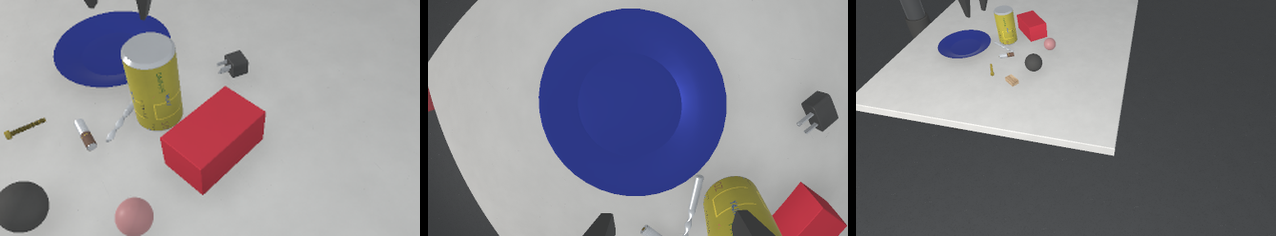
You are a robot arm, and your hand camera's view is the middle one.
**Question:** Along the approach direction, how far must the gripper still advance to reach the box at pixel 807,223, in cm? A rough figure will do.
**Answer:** 5 centimetres

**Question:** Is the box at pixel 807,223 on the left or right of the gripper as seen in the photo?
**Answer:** right

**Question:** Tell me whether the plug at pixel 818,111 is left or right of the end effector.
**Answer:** right

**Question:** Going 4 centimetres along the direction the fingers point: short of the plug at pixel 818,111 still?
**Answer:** yep

